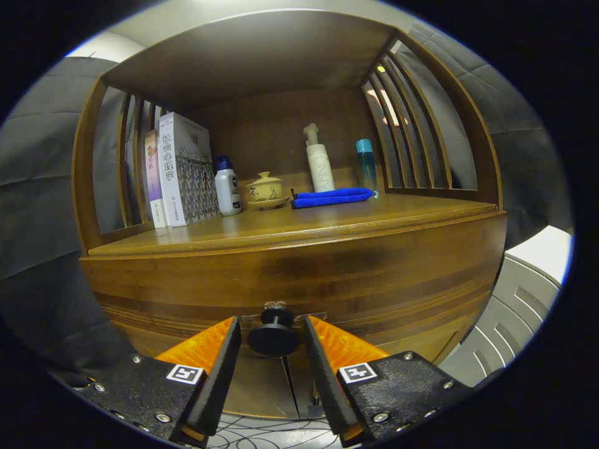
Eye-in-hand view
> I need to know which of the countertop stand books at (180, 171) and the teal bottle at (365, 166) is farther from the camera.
the teal bottle
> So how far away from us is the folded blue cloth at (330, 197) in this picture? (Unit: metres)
0.339 m
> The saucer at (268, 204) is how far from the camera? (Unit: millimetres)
387 mm
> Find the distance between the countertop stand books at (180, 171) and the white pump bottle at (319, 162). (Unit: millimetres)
271 mm
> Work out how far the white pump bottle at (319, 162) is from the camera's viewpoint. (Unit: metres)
0.408 m
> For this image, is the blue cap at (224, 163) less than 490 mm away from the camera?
yes
